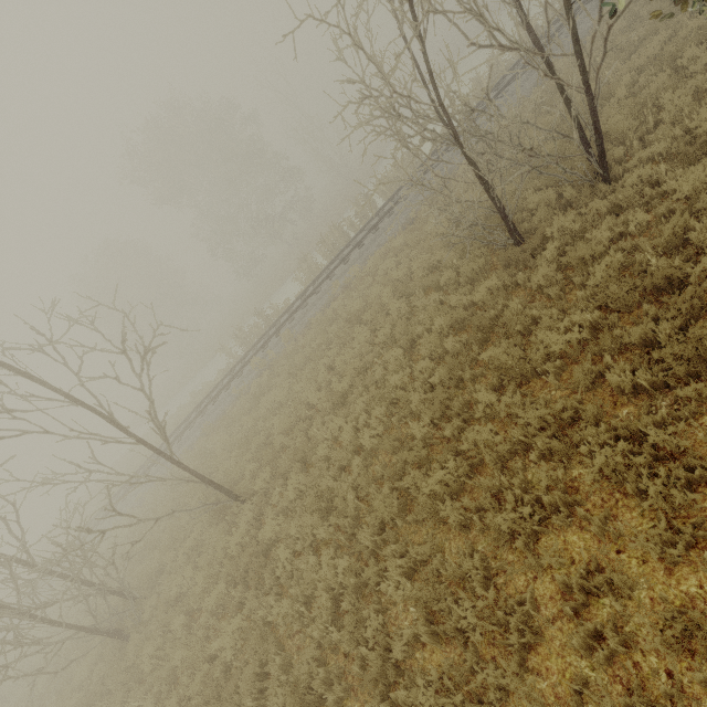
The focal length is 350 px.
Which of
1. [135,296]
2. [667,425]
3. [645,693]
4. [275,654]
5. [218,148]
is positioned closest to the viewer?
[645,693]

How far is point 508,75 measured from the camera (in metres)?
17.0

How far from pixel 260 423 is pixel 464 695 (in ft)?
32.5

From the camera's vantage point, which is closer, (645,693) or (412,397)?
(645,693)

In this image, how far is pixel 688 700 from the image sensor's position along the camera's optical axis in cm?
286

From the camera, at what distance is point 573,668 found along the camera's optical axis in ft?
11.3

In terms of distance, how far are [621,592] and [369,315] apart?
28.5 feet

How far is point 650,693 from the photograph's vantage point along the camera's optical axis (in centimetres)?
301

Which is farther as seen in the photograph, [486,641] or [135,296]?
[135,296]

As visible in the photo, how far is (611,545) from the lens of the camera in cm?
384

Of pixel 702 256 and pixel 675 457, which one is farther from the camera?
pixel 702 256

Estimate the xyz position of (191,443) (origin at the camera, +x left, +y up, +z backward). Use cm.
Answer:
(803, -447, -1755)

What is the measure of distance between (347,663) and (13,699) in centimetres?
1654

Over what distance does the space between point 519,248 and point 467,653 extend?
7144mm

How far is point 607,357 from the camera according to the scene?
488 centimetres

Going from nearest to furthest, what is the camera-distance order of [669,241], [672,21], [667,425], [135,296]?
[667,425]
[669,241]
[672,21]
[135,296]

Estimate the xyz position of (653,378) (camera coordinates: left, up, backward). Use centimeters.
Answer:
(-365, -30, -430)

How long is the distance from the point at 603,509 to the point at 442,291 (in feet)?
22.4

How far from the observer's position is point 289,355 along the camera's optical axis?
48.9 feet

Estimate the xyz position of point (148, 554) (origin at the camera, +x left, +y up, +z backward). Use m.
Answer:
(7.21, -7.05, -12.44)

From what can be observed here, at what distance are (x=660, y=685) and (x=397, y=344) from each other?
23.6 feet

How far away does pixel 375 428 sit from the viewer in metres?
7.93
